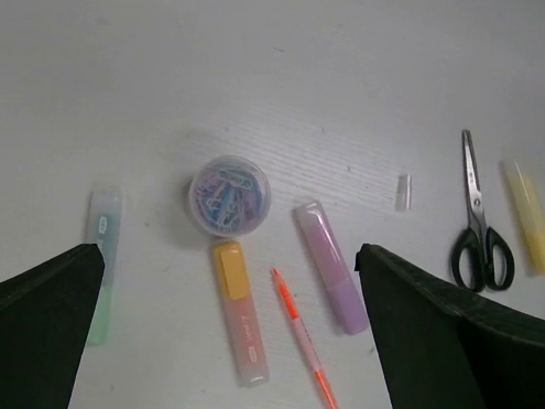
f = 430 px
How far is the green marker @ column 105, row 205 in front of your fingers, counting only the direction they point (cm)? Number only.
12.8
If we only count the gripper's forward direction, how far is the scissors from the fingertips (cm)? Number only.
14.9
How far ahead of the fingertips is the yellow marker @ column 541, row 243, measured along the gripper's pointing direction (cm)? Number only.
14.8
